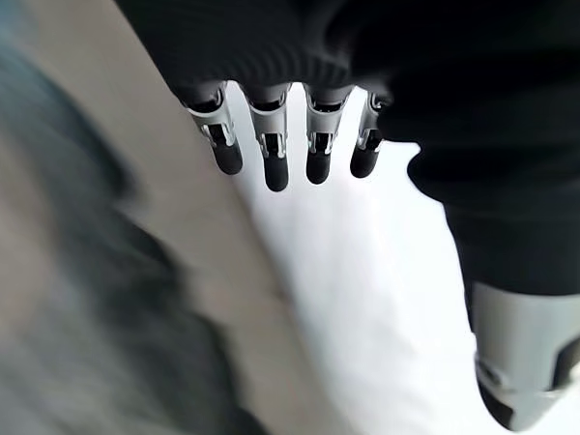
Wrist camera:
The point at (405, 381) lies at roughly 34.9 cm from the camera.
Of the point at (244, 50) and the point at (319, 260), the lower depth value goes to the point at (244, 50).
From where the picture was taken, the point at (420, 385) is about 35.4 cm away.
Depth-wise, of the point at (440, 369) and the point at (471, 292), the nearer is the point at (471, 292).
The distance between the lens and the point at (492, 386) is 7.2 cm.
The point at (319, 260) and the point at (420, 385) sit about 20.3 cm from each other.
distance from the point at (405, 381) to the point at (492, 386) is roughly 32.9 cm
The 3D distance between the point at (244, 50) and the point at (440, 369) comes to 41.0 cm.
